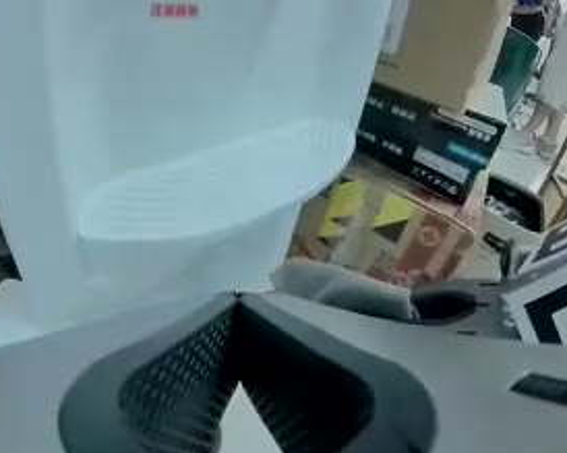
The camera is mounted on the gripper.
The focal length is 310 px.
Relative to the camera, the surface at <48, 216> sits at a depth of 10.2cm.
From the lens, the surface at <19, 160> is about 8.1cm away.
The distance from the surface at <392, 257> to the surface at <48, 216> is 50.4cm.
